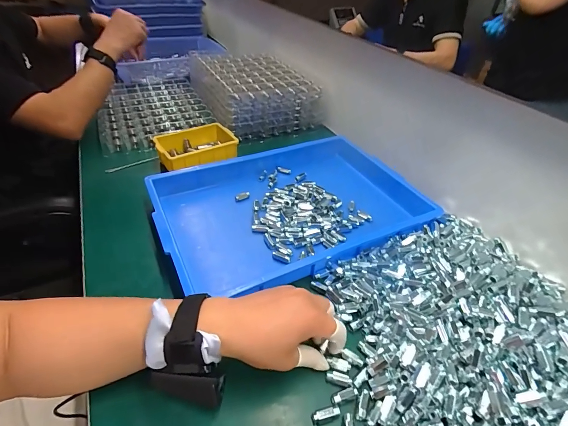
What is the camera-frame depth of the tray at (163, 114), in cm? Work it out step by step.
Edge pixels: (97, 132), (215, 119)
Physical span across the view ≈ 30.6 cm
Apparent span = √((215 - 97)² + (132 - 119)²) = 119 px
Focal length ≈ 320 px
Depth = focal length × physical span / apparent span = 320 × 30.6 / 119 = 82.3 cm
